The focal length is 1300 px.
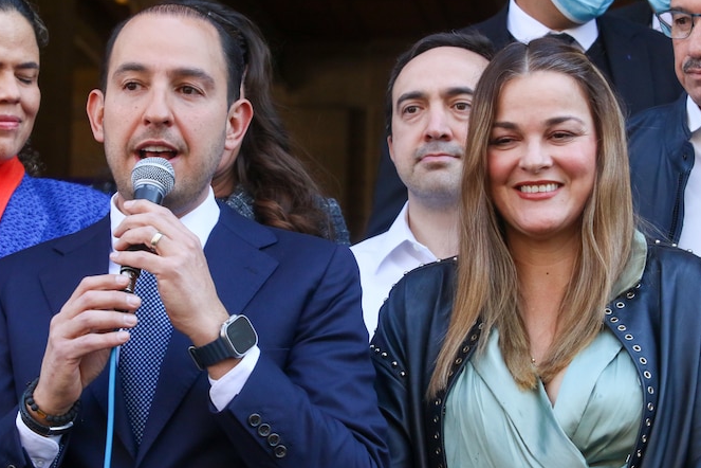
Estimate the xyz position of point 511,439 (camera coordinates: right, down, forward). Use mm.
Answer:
(346, 442, 2801)

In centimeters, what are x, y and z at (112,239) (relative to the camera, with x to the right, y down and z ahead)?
(-51, 1, 276)

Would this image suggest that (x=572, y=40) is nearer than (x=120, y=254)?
No

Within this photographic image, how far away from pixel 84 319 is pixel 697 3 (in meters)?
2.02

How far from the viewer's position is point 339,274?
2747 mm

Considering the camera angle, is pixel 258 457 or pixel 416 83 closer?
pixel 258 457

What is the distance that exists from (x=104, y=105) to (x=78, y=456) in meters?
0.79

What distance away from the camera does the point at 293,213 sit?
3615 mm

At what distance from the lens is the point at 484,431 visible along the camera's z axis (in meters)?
2.83

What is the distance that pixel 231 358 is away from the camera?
2394 millimetres

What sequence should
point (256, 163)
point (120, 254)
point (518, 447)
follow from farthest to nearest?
1. point (256, 163)
2. point (518, 447)
3. point (120, 254)

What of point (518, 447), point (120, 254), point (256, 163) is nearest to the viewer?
point (120, 254)

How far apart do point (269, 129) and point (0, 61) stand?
77 cm

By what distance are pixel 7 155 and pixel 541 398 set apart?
164cm

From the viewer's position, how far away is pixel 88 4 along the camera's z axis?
8.97 metres

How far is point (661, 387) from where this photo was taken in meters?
2.78

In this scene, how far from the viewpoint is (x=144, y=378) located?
102 inches

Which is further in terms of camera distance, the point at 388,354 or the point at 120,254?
the point at 388,354

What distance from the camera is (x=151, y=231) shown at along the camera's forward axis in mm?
2269

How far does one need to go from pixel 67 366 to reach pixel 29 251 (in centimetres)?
53

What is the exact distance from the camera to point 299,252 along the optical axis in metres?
2.78

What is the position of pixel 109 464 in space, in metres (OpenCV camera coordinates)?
(-0.46, 0.44, 2.48)

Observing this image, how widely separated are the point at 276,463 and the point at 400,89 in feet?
5.78
